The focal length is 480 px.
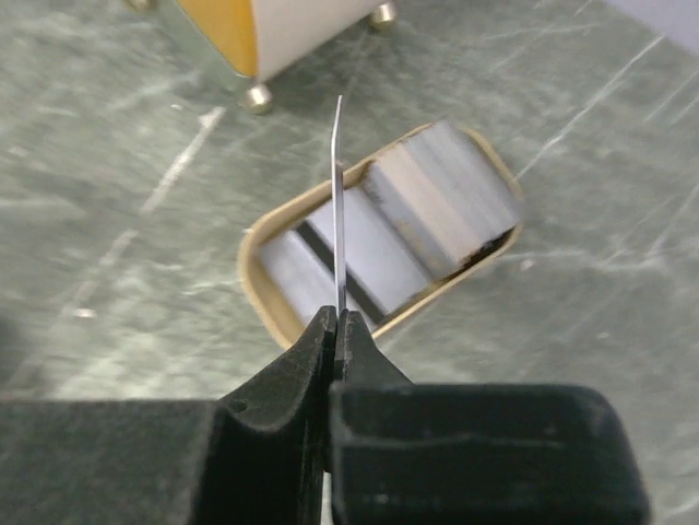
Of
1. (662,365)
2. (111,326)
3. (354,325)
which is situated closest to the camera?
(354,325)

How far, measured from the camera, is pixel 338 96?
37.1 centimetres

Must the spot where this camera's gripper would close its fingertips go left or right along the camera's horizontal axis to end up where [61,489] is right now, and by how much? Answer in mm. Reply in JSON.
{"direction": "left", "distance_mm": 16}

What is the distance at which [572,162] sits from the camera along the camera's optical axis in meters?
0.38

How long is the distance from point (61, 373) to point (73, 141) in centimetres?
16.3

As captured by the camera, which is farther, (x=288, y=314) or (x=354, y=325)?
(x=288, y=314)

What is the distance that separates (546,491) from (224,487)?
2.4 cm

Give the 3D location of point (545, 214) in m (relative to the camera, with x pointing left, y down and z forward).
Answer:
(-0.154, -0.037, 0.366)

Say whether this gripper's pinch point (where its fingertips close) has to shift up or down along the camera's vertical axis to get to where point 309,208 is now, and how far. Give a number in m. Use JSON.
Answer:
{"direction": "up", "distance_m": 0.055}

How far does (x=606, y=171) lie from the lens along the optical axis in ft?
1.24

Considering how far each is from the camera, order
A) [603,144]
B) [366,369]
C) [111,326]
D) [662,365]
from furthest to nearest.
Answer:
[603,144] > [662,365] > [111,326] > [366,369]

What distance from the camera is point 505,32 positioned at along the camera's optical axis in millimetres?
396

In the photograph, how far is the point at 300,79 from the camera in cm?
37.1

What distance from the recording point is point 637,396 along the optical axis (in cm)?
34.4

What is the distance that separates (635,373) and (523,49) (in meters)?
0.28

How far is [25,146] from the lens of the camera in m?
0.34

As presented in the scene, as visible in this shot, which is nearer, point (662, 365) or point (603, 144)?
point (662, 365)

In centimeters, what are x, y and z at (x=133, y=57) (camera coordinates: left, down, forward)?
(16.4, -15.6, 36.2)

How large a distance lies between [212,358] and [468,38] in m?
0.32

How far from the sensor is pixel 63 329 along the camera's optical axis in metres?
0.32

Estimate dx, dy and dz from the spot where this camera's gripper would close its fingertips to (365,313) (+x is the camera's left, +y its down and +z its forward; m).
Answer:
(-0.013, 0.015, 0.157)

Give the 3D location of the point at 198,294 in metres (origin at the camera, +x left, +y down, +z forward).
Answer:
(0.104, 0.022, 0.330)

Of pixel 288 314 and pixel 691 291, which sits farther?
pixel 691 291

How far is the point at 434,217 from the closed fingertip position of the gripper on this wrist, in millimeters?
162

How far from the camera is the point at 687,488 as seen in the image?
33.3 centimetres

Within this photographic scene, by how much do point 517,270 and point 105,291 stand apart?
29.5cm

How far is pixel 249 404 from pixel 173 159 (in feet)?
1.02
